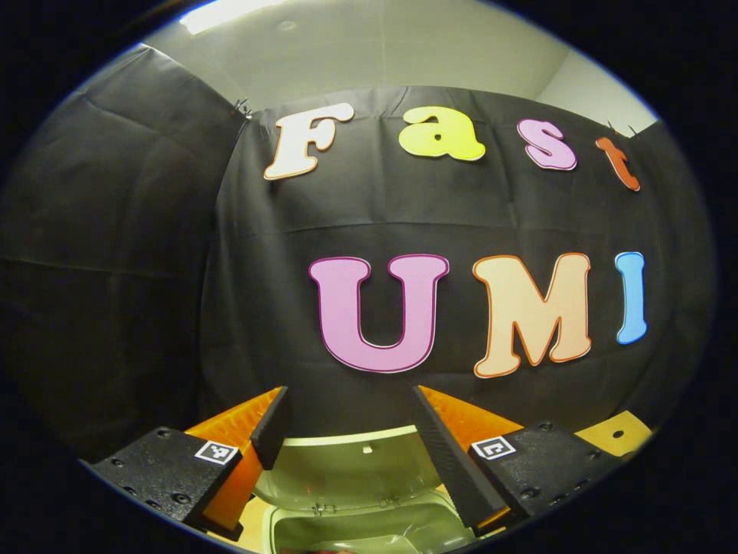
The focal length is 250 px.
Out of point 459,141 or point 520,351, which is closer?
point 520,351

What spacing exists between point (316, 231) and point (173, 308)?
1.369 feet

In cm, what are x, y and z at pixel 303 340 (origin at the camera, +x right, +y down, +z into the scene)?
(-15.7, 17.4, 55.9)

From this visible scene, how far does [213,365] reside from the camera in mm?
549

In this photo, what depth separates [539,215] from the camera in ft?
1.562

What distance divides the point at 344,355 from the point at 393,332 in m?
0.131

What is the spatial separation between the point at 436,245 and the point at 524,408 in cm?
51.7

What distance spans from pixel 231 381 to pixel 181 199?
573 mm

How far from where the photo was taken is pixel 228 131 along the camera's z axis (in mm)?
570

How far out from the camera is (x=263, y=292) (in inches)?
22.92

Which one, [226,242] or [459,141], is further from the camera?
[226,242]

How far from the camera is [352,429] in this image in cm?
53.4

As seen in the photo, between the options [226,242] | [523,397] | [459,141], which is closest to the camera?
[523,397]

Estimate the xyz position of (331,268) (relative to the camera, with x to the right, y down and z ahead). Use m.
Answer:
(-0.084, -0.021, 0.549)

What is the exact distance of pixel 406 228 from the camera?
1.728ft

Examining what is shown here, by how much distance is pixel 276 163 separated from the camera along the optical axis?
59.9 centimetres

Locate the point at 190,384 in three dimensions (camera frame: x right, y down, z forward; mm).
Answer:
(-478, 333, 476)

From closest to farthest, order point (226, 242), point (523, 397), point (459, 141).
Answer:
point (523, 397) → point (459, 141) → point (226, 242)

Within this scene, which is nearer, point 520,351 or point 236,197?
point 520,351

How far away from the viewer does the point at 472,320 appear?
0.487m

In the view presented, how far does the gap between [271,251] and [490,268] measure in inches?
20.40

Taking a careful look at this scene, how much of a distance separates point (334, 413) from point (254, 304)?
39.0 cm

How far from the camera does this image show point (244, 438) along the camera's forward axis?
77 millimetres
